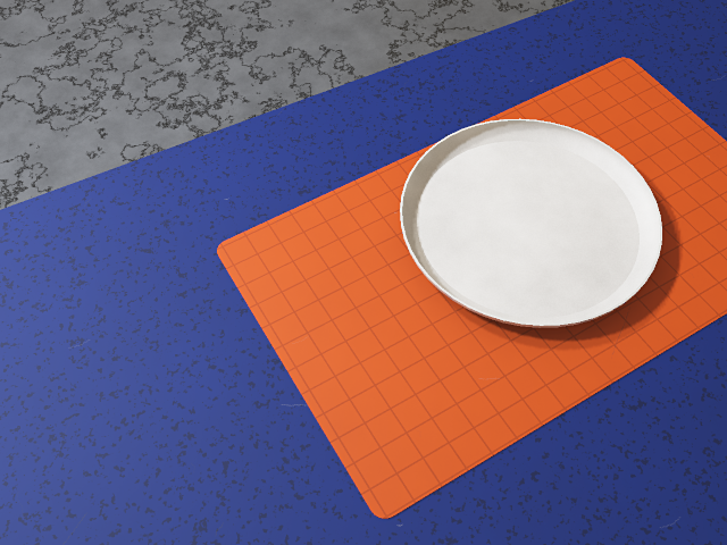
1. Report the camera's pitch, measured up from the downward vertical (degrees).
33
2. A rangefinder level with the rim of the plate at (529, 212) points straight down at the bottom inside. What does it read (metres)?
0.01
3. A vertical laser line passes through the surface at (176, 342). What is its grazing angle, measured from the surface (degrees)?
90
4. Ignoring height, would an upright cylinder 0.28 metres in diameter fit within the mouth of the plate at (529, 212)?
no
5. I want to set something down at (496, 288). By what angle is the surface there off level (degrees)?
0
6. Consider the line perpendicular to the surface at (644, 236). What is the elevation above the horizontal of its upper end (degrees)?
64
